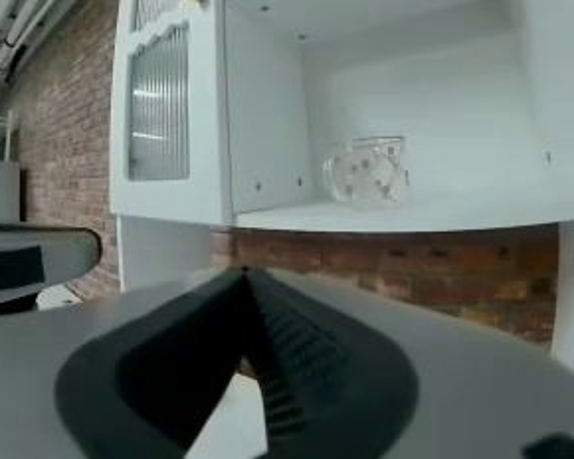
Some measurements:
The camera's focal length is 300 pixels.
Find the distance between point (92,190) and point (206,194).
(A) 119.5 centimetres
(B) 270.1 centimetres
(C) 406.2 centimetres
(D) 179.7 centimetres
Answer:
(A) 119.5 centimetres
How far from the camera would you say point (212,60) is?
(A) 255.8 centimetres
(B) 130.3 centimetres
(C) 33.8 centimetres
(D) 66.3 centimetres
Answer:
(C) 33.8 centimetres
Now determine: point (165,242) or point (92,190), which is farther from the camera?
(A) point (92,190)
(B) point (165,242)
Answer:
(A) point (92,190)
